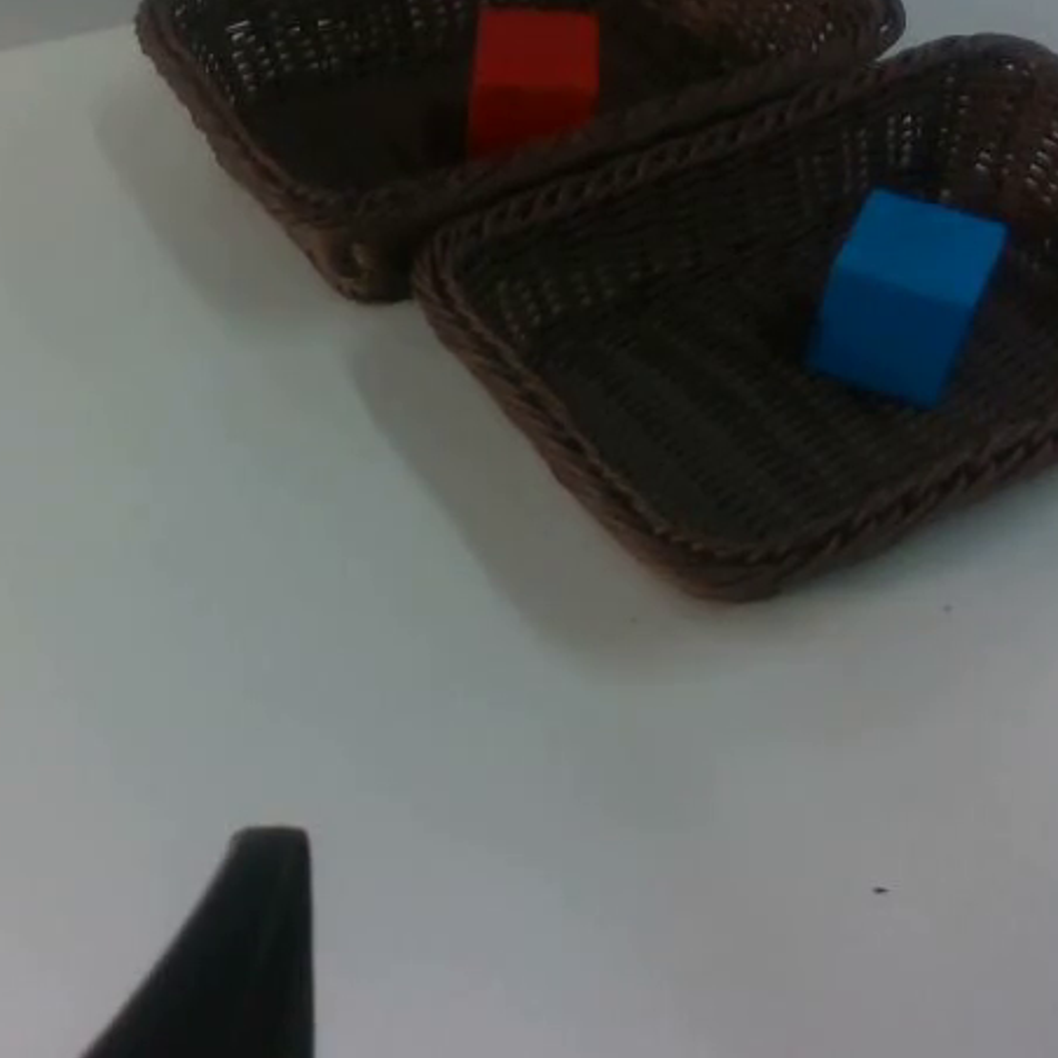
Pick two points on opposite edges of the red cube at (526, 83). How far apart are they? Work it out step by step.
Physical size ≈ 5.0 cm
Opposite edges: (473, 83), (598, 83)
Size in the image = 598 − 473 = 125 px
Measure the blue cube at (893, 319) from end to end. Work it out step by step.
Physical size ≈ 6.8 cm
Opposite edges: (866, 387), (938, 207)
Size in the image = √((938 − 866)² + (387 − 207)²) = 194 px
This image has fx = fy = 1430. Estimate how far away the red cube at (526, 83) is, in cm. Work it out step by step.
Distance = focal length × physical size / size in the image = 1430 × 5.0 / 125 = 57.2 cm
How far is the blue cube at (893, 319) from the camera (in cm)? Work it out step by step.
Distance = focal length × physical size / size in the image = 1430 × 6.8 / 194 = 50.1 cm
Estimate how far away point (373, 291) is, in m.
0.584
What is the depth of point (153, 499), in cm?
53.2
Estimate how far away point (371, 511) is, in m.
0.524
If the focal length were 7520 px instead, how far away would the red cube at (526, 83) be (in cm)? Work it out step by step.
Distance = focal length × physical size / size in the image = 7520 × 5.0 / 125 = 300.8 cm
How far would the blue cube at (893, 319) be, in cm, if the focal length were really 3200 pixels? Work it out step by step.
Distance = focal length × physical size / size in the image = 3200 × 6.8 / 194 = 112.2 cm
